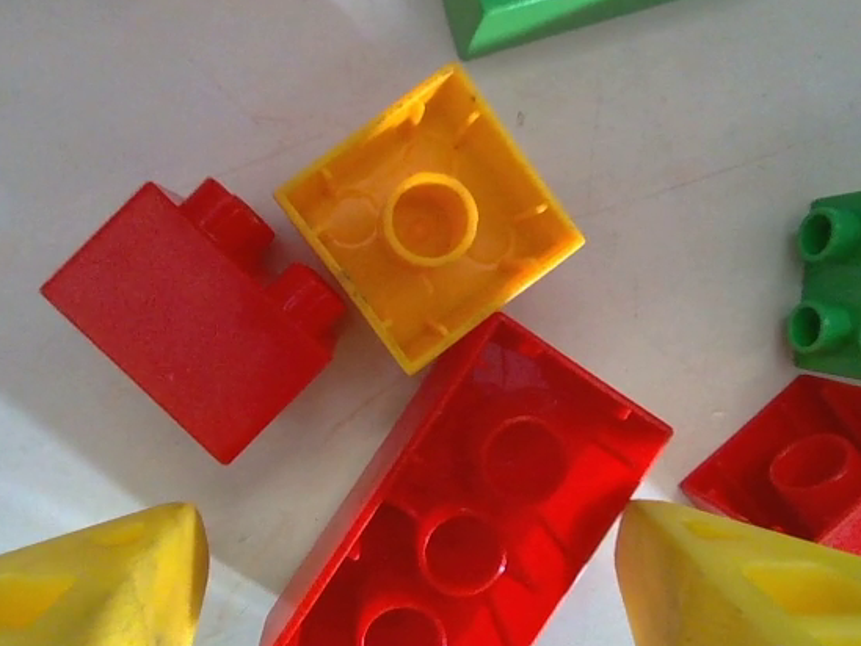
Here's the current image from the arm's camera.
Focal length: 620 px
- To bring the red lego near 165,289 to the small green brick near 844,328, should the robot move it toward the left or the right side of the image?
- right
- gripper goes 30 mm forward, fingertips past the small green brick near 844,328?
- yes
